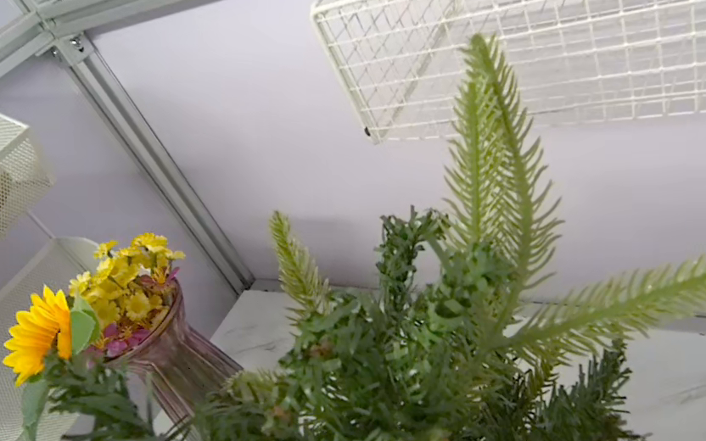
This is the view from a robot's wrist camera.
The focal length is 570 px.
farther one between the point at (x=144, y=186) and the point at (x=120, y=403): point at (x=144, y=186)
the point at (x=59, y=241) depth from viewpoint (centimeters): 68
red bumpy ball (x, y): Not in the image.
